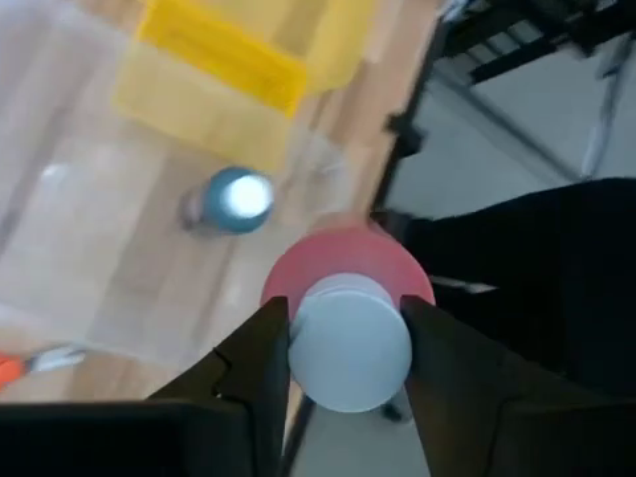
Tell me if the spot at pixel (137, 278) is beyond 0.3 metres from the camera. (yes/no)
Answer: yes
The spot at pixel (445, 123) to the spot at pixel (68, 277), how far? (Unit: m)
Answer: 1.574 metres
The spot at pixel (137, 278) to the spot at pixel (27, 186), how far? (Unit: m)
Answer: 0.124 metres
